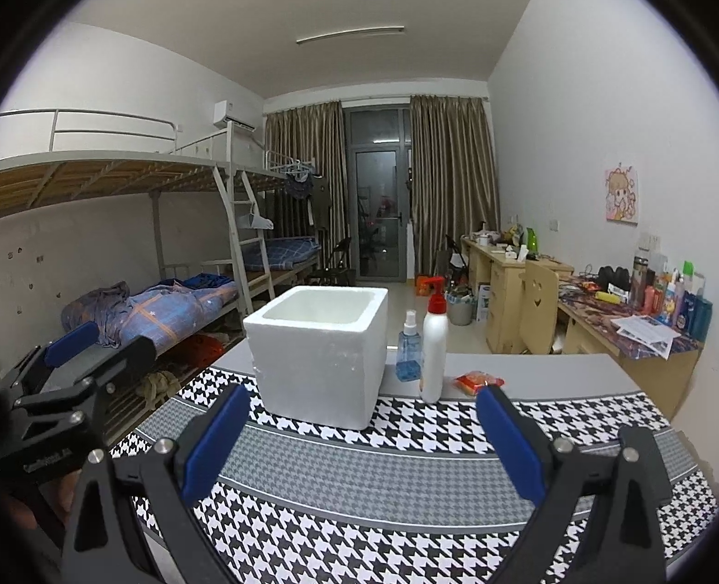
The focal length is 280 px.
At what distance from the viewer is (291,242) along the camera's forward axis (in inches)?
145.15

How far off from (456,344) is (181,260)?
2.769 m

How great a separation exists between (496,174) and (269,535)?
4139mm

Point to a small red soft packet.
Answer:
(479, 382)

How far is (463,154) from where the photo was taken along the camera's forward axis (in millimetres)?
3324

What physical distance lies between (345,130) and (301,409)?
4179 millimetres

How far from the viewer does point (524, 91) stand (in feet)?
6.198

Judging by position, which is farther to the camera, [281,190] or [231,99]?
[281,190]

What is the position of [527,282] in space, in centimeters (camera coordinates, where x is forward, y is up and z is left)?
(120.0, 5.6, -81.6)

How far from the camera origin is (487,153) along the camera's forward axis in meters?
3.241

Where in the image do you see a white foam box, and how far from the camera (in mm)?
(318,356), 343 mm

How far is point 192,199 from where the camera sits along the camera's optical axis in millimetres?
2576

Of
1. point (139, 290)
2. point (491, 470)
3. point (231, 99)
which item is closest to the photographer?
point (491, 470)

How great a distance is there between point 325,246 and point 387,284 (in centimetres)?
105.6

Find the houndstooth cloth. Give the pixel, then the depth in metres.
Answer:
(408, 489), 0.263 metres

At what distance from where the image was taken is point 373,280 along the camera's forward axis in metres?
4.194

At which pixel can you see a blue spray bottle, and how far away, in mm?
[410,349], 475 mm

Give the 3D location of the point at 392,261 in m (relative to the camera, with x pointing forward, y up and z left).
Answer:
(4.110, 0.453, -0.484)

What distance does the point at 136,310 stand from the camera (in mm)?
1089

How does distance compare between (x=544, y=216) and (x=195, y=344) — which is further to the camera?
(x=544, y=216)

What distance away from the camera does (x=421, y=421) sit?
15.01 inches
